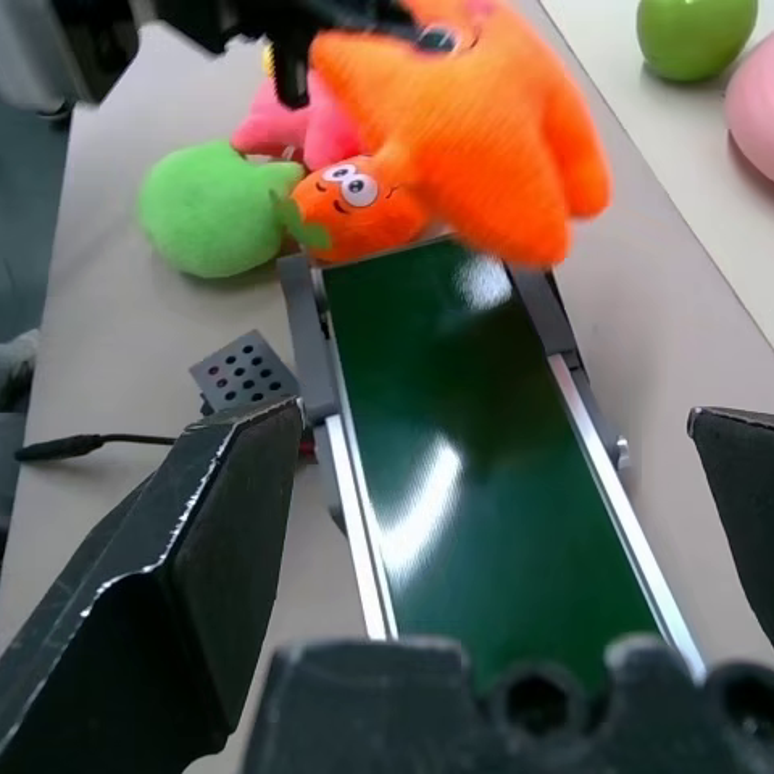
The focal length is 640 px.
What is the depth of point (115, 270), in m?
0.392
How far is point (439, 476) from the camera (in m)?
0.226
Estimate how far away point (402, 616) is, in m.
0.201
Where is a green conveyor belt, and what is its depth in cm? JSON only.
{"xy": [505, 563], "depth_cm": 20.7}
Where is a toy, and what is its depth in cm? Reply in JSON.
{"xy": [502, 162], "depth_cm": 18.1}
